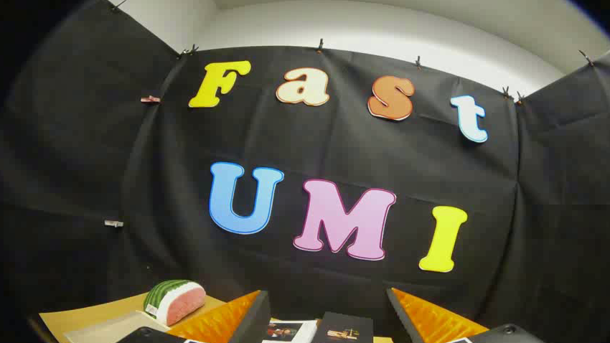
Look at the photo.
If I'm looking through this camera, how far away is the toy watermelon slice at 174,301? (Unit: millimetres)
539 millimetres

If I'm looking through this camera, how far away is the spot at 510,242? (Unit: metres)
0.698 metres

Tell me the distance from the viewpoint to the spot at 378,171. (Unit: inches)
34.5 inches

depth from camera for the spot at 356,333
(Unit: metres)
0.482 metres

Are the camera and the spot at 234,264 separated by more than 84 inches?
Nope

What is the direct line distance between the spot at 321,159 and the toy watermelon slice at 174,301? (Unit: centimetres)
78.8 centimetres

